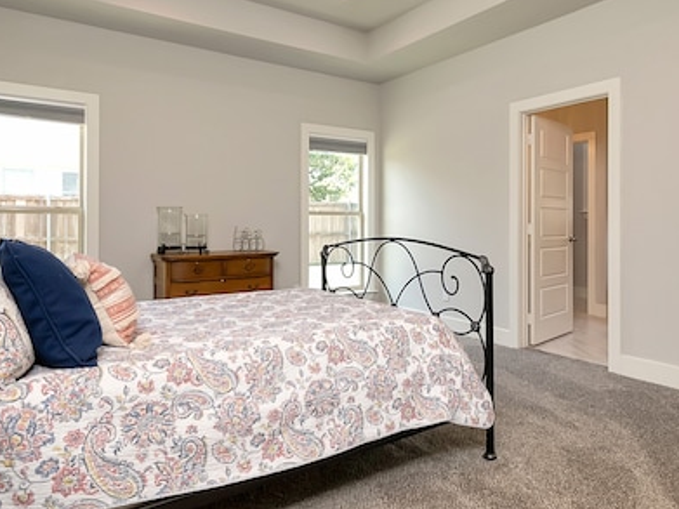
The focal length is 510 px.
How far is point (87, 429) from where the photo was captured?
5.07ft

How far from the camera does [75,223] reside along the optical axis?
4310 millimetres

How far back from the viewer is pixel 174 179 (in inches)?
180

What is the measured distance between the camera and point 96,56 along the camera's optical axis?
4.23 meters

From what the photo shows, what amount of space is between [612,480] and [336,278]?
12.6 ft

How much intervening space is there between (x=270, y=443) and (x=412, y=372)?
25.1 inches

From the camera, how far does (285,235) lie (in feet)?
16.9

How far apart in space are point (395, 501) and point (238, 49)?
156 inches

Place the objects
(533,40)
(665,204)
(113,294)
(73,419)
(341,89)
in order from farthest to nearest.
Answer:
(341,89) > (533,40) > (665,204) > (113,294) > (73,419)

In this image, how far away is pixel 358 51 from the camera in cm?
482

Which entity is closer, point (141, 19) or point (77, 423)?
point (77, 423)

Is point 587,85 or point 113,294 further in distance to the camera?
point 587,85

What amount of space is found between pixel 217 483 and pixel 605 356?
3.32 metres

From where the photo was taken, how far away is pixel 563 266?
4.63 meters

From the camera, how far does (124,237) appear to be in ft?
14.5

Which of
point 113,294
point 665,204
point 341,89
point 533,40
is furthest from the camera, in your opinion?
point 341,89

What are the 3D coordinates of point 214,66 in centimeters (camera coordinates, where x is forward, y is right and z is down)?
(470, -112, -173)

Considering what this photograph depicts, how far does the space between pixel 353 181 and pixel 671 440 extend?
4039 mm

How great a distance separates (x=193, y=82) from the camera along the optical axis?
4611 millimetres

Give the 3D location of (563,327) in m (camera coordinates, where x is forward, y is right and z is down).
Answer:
(4.66, 2.12, 0.68)

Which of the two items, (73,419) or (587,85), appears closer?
(73,419)

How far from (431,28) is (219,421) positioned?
355 centimetres

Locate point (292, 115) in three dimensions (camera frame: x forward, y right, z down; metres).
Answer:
(5.13, -0.46, -1.41)
